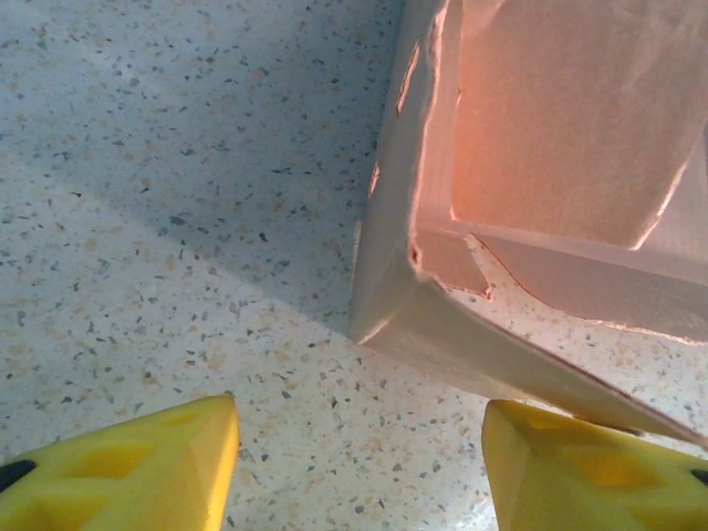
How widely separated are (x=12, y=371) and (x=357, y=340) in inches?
4.07

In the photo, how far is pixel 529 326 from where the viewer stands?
0.153m

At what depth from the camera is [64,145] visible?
0.485 feet

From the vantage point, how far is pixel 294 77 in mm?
168

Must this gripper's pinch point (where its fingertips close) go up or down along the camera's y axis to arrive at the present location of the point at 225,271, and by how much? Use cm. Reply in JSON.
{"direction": "up", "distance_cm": 3.2}

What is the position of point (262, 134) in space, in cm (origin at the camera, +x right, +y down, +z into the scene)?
(-3.4, -4.8, 16.0)

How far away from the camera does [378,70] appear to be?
17.5 cm

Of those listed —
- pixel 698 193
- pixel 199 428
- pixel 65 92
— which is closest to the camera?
pixel 199 428

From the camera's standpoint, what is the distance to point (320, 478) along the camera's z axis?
0.130m

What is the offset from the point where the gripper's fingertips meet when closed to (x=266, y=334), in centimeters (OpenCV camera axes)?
(-3.0, -1.2, 4.7)

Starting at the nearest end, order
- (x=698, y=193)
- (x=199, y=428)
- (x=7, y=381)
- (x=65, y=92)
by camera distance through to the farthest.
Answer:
(x=199, y=428) < (x=7, y=381) < (x=65, y=92) < (x=698, y=193)

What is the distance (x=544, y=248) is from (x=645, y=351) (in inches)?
2.09

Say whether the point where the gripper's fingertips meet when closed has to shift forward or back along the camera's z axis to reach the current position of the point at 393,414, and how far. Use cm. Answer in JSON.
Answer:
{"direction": "forward", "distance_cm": 4.5}

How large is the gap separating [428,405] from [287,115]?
0.116m

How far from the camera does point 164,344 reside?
135mm

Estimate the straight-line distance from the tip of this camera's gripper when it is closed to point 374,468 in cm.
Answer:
5.0

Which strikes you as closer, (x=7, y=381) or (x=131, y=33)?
(x=7, y=381)

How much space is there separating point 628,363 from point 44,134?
22.2 centimetres

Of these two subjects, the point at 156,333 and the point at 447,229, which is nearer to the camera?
the point at 156,333

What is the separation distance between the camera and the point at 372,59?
0.577 ft

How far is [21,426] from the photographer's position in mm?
123

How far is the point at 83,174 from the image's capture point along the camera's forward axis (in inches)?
5.75

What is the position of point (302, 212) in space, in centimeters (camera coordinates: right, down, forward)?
(-1.8, -1.8, 15.3)

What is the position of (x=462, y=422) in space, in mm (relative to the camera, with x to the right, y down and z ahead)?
(36, 51, 141)

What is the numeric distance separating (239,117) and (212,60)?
2.8cm

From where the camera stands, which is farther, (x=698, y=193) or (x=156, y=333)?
(x=698, y=193)

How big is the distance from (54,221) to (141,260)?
3.1cm
